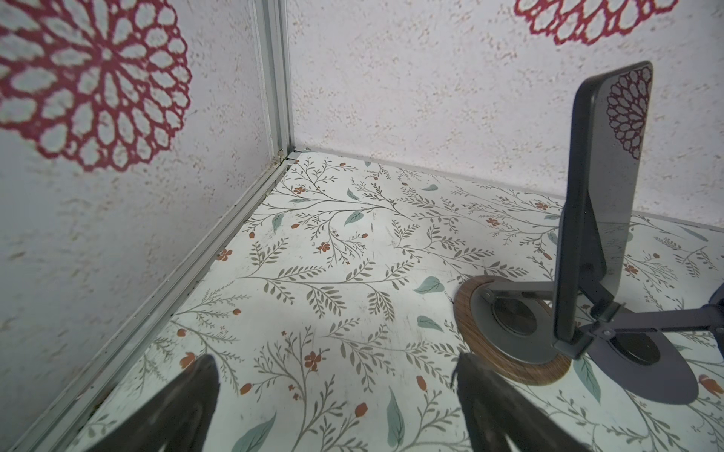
* **the point at [431, 393] camera range (centimeters):** 18.8
* **distance camera to the point at [138, 269] (centimeters):** 26.0
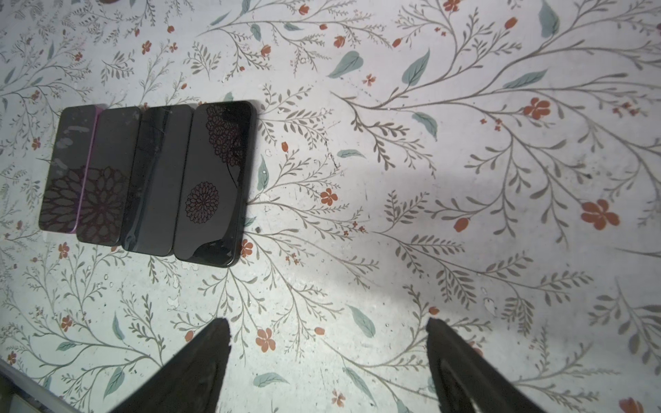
* **the point at [264, 107] camera range (centimeters):** 22.8
* **distance camera to the point at [282, 355] (centimeters):** 18.7
